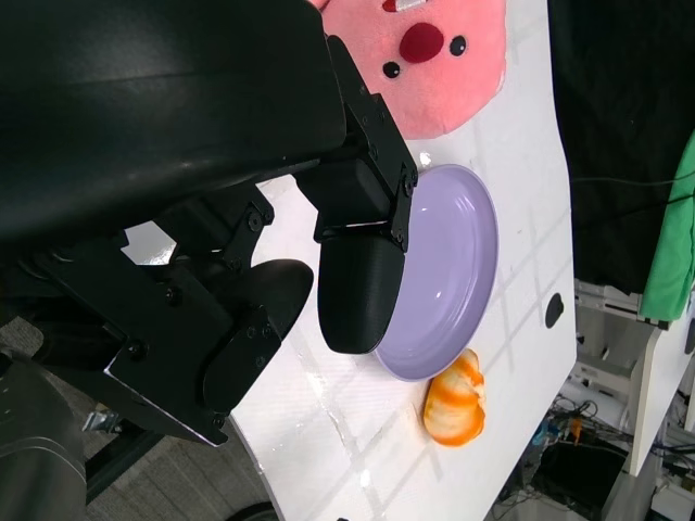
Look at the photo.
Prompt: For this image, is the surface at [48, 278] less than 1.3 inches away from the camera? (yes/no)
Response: No.

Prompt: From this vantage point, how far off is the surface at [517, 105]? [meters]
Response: Approximately 0.481 meters.

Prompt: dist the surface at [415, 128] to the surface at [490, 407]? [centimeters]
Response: Approximately 45.4 centimeters.

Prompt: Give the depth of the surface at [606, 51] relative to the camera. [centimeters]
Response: Approximately 71.6 centimeters.

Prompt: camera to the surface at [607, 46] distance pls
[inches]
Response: Approximately 28.0 inches.

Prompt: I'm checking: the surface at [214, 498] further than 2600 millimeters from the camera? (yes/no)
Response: No.

